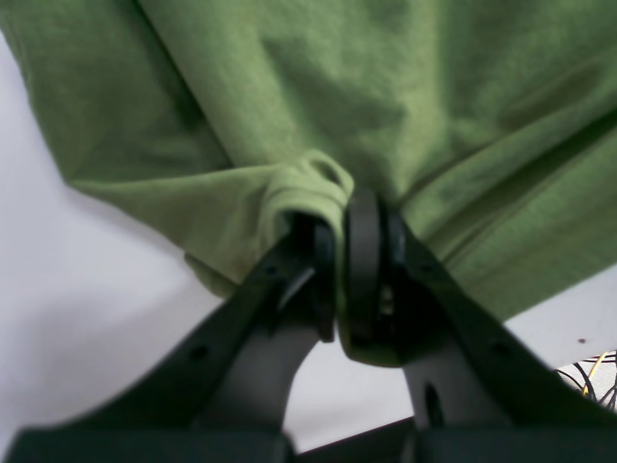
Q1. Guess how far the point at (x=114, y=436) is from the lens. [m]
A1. 0.043 m.

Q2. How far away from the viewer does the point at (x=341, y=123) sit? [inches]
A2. 5.0 in.

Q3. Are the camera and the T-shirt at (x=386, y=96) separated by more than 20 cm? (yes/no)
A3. No.

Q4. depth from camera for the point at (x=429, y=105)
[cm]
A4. 12.3 cm.

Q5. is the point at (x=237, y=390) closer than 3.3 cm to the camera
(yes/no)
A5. No.

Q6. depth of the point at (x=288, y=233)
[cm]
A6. 10.7 cm.

